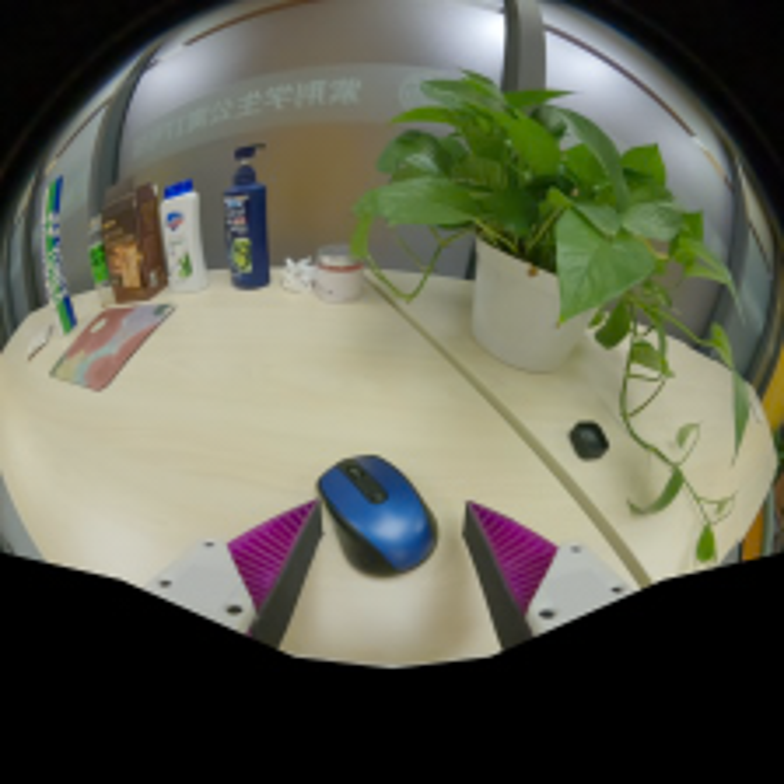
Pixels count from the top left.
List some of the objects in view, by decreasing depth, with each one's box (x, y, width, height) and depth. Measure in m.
- small white figurine: [280, 259, 35, 35]; 0.434 m
- white jar: [315, 245, 49, 59]; 0.388 m
- dark blue pump bottle: [224, 144, 46, 146]; 0.335 m
- white bottle: [161, 182, 45, 112]; 0.320 m
- small black plastic object: [570, 420, 39, 38]; 0.254 m
- blue computer mouse: [318, 455, 120, 119]; 0.168 m

